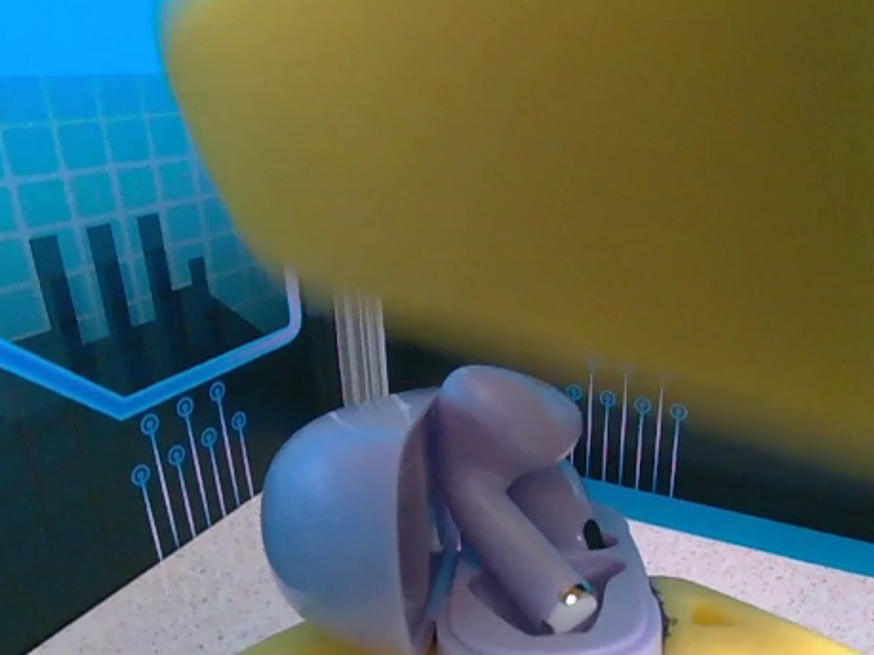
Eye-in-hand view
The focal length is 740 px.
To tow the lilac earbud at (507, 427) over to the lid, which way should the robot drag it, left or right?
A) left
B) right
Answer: A)
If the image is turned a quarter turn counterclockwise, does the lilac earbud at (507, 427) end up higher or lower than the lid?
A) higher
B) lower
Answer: A)
